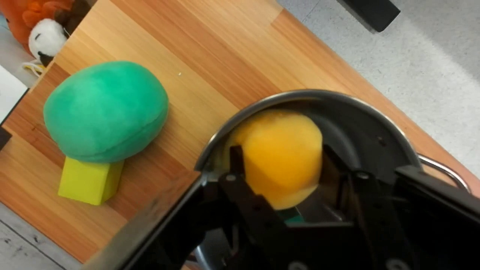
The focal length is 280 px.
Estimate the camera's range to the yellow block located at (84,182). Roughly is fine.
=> 18 cm
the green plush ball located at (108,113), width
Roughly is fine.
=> 7 cm
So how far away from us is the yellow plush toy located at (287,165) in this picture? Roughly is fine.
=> 15 cm
